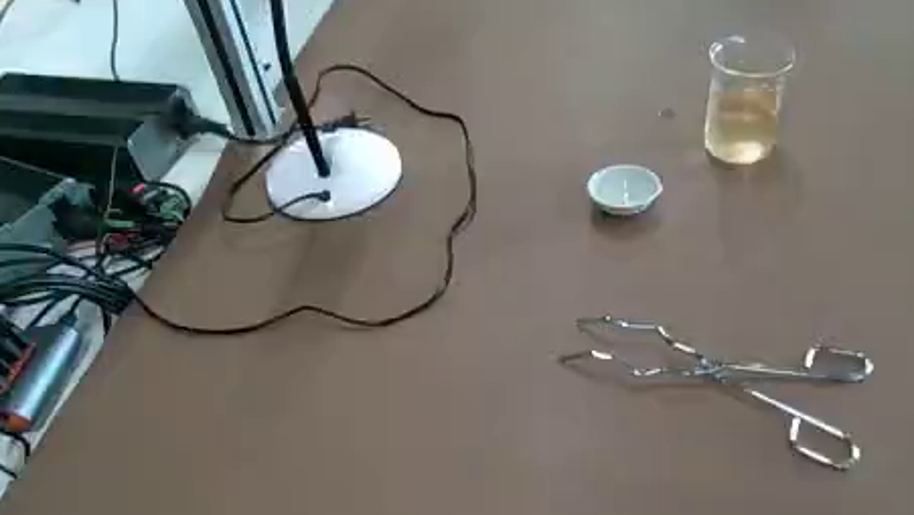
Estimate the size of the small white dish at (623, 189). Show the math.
Real span ~ 6.7 cm
Opposite edges: (588, 190), (661, 190)
Span in the image = 661 - 588 = 73 px
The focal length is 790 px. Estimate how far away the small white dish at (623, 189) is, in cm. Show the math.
Distance = focal length * real span / span in the image = 790 * 6.7 / 73 = 72.5 cm
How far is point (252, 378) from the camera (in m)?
0.641
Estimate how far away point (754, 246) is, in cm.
69.7
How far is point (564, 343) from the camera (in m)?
0.638
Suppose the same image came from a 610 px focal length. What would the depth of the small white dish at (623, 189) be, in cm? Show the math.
Distance = focal length * real span / span in the image = 610 * 6.7 / 73 = 56.0 cm
